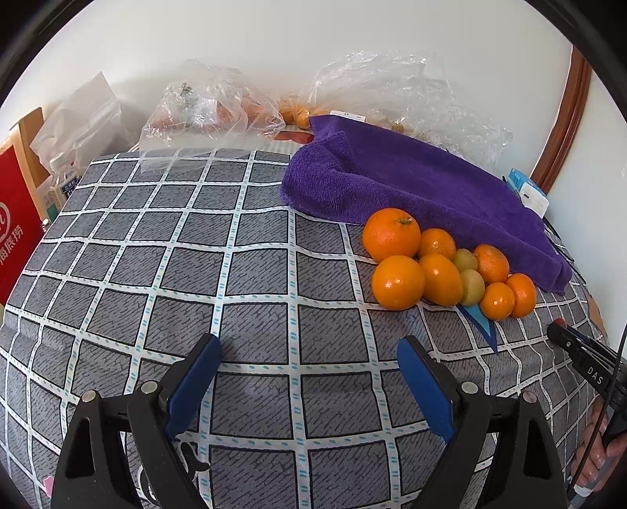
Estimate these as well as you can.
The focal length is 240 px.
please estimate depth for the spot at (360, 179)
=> Somewhere near 17 cm.
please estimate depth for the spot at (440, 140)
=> Somewhere near 33 cm.
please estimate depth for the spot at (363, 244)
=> Somewhere near 17 cm.
